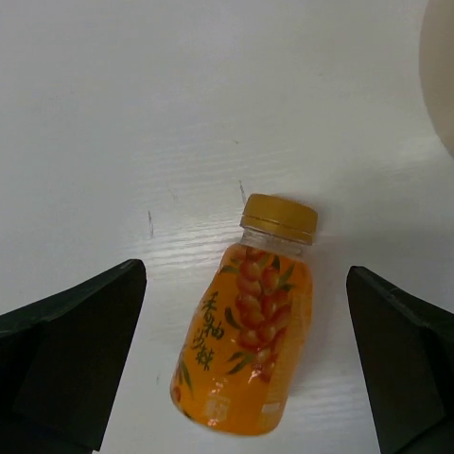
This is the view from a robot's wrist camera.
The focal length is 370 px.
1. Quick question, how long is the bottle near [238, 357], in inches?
I'd guess 4.5 inches.
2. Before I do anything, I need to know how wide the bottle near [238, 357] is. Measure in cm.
5.4 centimeters, roughly.
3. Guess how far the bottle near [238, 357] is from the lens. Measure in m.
Maybe 0.171 meters.
